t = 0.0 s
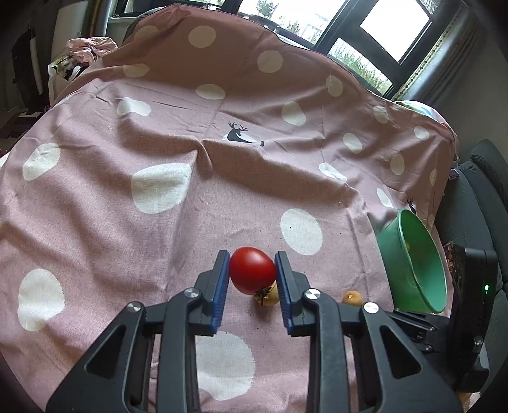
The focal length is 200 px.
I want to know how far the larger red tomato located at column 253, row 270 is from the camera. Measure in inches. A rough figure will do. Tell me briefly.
Somewhere near 4 inches.
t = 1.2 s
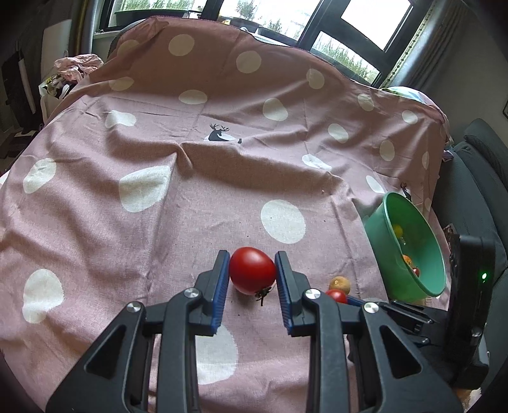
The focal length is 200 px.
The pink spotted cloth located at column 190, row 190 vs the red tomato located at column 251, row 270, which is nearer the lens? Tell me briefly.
the red tomato
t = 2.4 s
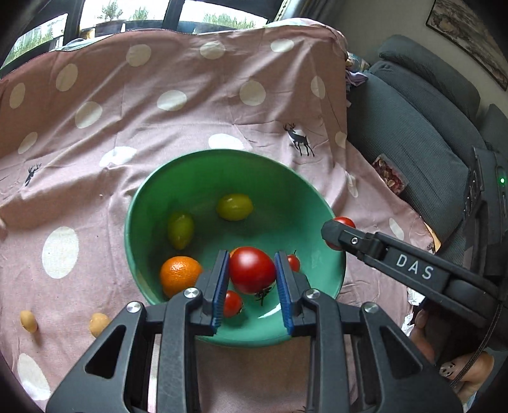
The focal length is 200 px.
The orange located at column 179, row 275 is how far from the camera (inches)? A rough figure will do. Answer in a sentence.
That's 6 inches.
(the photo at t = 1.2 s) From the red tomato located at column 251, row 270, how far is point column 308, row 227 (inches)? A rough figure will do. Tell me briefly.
Roughly 7 inches.
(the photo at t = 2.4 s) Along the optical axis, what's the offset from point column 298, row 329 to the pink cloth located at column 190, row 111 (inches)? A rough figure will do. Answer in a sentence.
That's about 13 inches.
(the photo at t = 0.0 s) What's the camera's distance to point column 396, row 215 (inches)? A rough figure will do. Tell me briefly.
16 inches, roughly.
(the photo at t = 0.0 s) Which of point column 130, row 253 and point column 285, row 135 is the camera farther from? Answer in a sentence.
My answer is point column 285, row 135.
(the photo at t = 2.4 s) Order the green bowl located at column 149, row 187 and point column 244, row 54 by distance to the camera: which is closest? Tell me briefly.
Looks like the green bowl located at column 149, row 187.
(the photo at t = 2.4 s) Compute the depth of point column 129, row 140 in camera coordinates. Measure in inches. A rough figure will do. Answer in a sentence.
It's 11 inches away.
